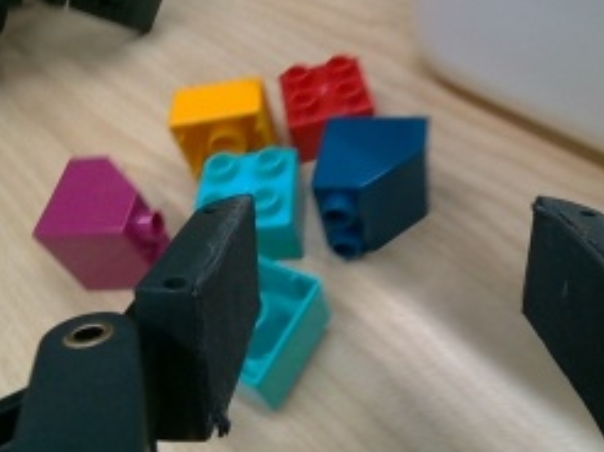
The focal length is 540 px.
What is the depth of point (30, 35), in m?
0.291
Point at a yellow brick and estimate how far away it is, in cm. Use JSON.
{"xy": [219, 111], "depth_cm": 17.6}
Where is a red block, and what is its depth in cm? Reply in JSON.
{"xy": [322, 89], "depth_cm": 19.4}
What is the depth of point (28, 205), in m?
0.207
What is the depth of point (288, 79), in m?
0.194
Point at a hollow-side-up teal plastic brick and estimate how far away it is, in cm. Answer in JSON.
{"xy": [276, 372], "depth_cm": 13.1}
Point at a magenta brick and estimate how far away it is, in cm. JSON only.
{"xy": [99, 229], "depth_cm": 15.0}
